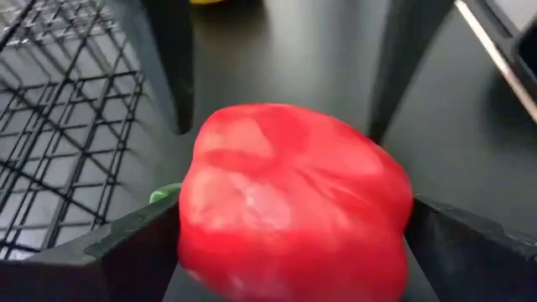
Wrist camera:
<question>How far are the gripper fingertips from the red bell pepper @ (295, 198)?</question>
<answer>0.034 m.</answer>
